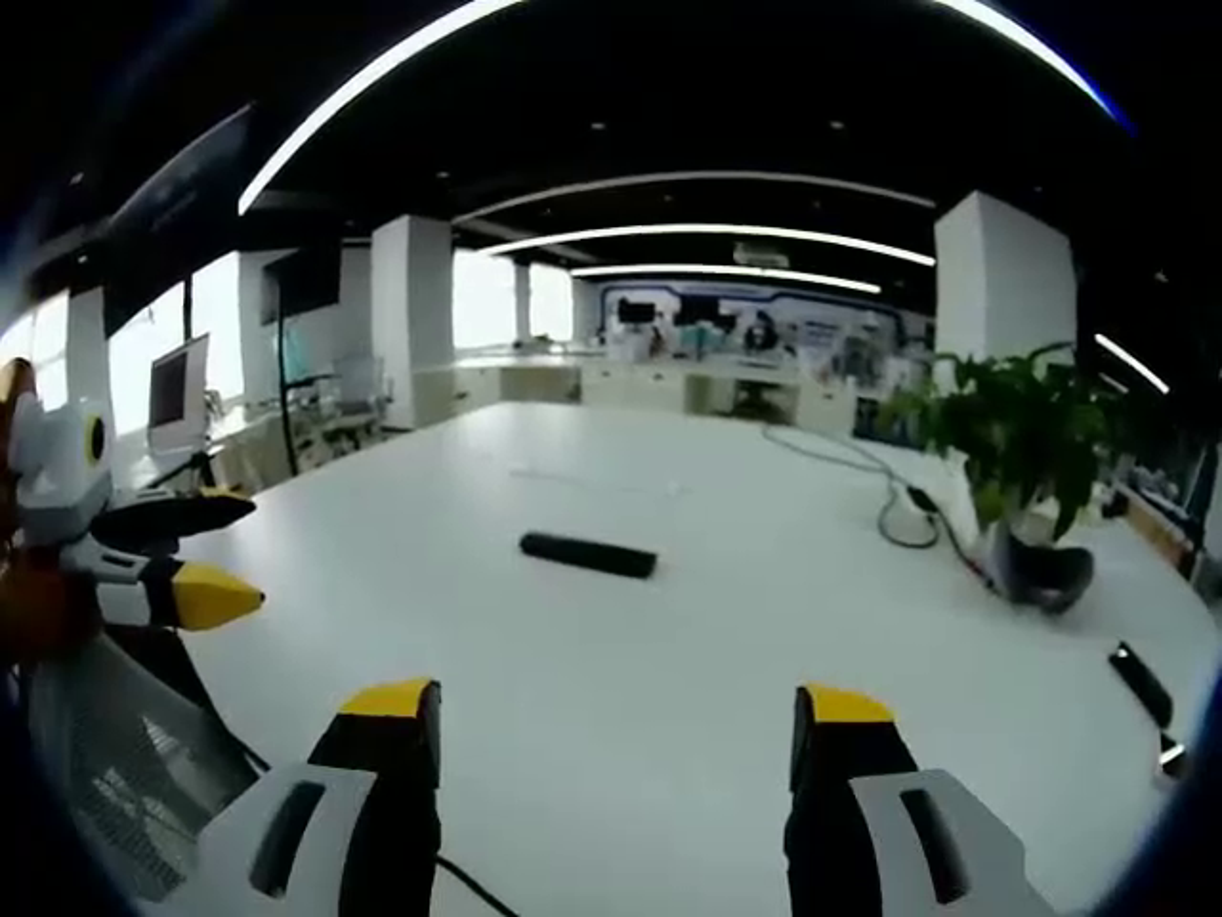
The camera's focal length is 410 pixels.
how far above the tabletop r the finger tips Approximately 13.1 cm.
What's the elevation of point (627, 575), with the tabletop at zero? Approximately 0.0 cm.
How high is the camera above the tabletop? Approximately 23.0 cm.
